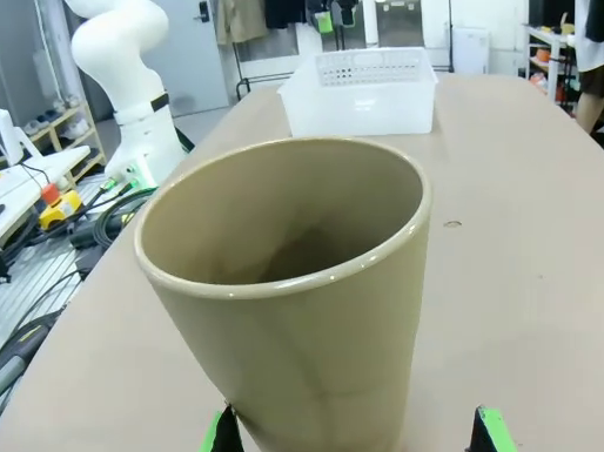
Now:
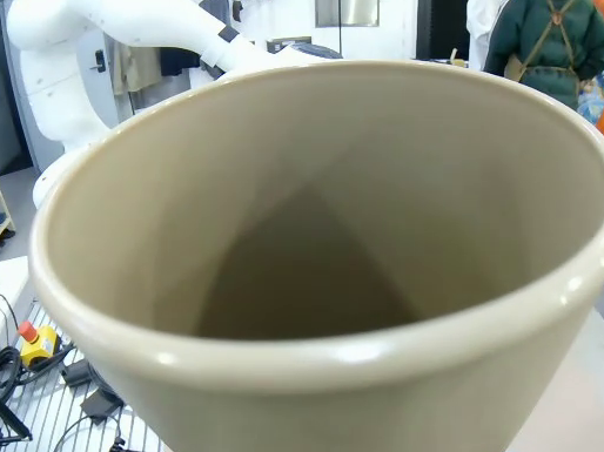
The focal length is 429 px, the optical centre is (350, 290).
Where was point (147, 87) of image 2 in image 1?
[252, 40]
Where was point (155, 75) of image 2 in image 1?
[260, 28]
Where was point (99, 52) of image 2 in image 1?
[202, 3]
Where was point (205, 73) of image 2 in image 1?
[312, 30]
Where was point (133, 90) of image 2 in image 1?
[238, 41]
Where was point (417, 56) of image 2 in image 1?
[529, 27]
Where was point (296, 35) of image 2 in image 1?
out of view
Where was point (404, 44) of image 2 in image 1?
[516, 13]
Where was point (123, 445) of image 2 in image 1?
hidden
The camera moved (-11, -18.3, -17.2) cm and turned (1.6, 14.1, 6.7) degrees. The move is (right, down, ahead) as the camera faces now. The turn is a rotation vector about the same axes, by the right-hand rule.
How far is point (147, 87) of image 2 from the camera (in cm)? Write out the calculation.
Same point in image 1: (252, 40)
Lens distortion: too large to triangulate
Depth ≈ 312.5 cm
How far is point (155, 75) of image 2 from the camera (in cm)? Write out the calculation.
Same point in image 1: (260, 28)
Lens distortion: too large to triangulate
Depth ≈ 304.4 cm
